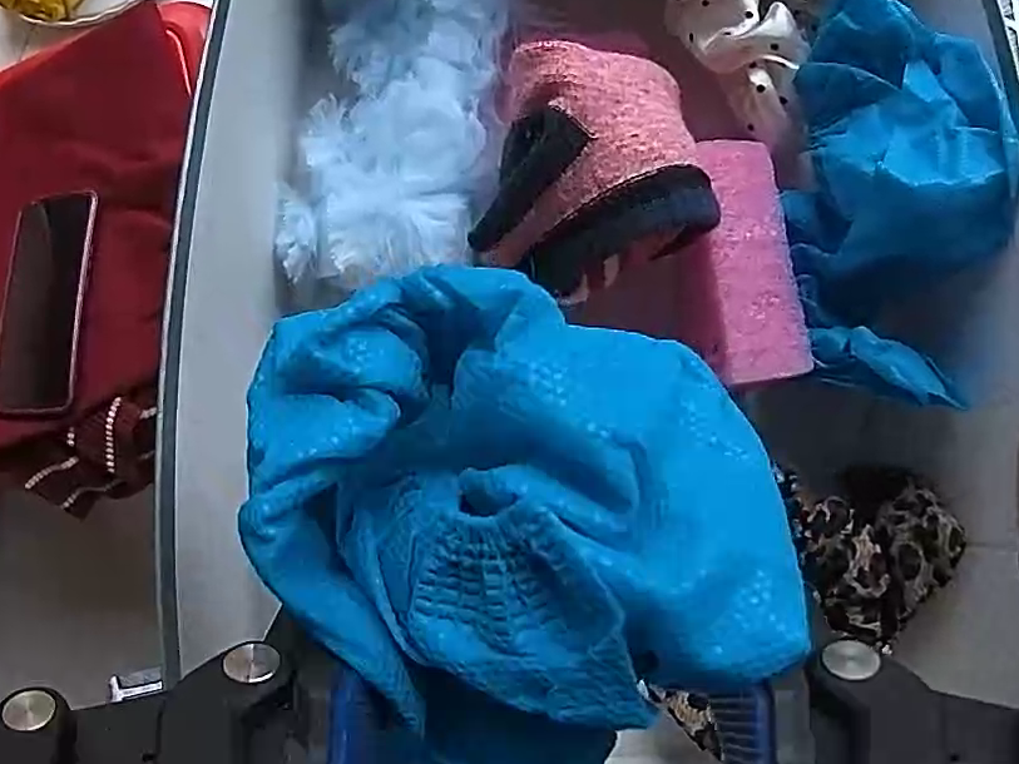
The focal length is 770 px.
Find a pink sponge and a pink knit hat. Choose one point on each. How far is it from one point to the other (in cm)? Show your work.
Pink sponge: at (723, 296), depth ≈ 20.0 cm
Pink knit hat: at (604, 183), depth ≈ 18.2 cm
Gap in the image plane ≈ 4.2 cm
Depth gap = 20.0 - 18.2 = 1.8 cm
Total distance = √(gap in the image plane² + depth gap²) = √(4.2² + 1.8²) = 4.6 cm
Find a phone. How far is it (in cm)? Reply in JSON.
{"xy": [54, 228], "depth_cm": 46.3}
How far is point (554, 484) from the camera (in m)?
0.081
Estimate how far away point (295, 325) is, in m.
0.090
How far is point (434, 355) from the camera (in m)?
0.089
